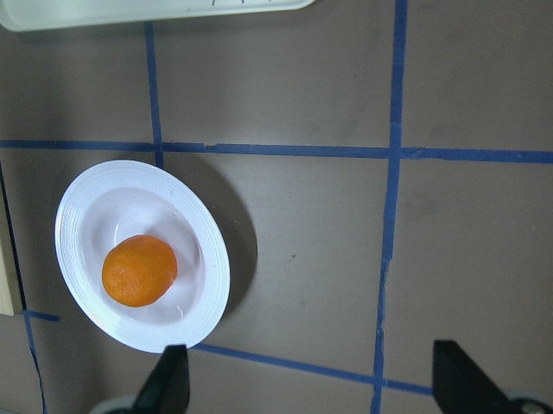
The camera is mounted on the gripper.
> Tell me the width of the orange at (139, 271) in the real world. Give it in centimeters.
7.7 centimeters
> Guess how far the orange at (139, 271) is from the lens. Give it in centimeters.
39.6 centimeters
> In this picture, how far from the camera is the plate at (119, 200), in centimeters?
44.2 centimeters
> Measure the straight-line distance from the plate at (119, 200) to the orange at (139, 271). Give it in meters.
0.093 meters
